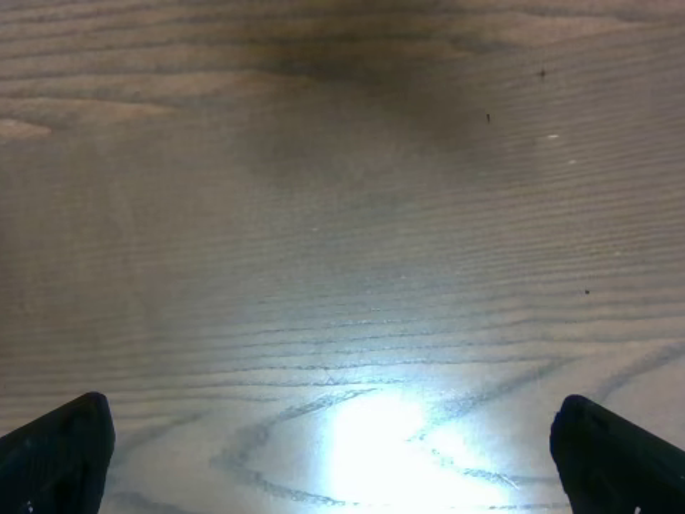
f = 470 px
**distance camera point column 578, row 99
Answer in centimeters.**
Maybe 26.4 cm.

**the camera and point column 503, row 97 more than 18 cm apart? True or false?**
true

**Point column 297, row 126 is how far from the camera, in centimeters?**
Estimated at 26.8 cm.

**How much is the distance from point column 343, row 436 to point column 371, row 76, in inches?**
roughly 8.4 in

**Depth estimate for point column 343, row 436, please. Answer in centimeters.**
28.0 cm, roughly.

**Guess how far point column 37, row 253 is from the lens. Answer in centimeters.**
It's 27.6 cm away.

